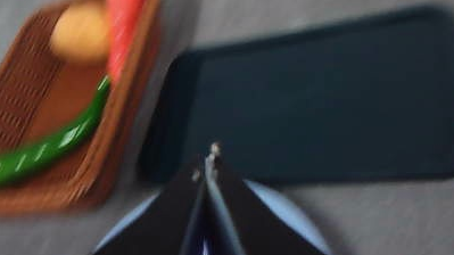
left or right to line up w/ the dark tray at (322, 95)? Answer: right
What distance along the pointing axis separates the jaws from the dark tray at (322, 95) (mm)? Answer: 267
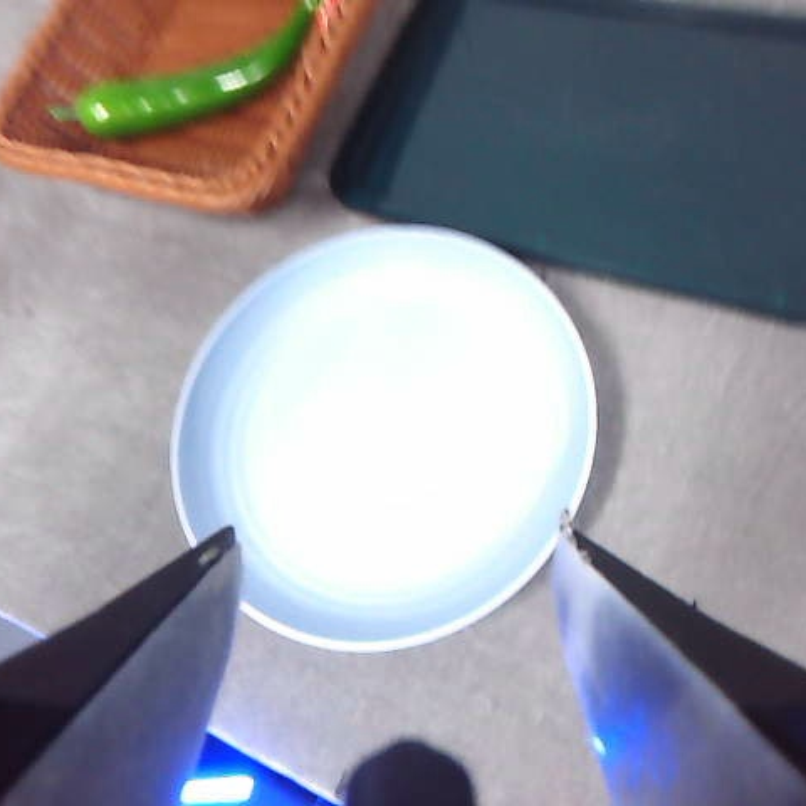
left or right to line up w/ the dark green tray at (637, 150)? Answer: right
What distance along the pointing axis separates the jaws from the blue plate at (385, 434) (mm)? Answer: 219
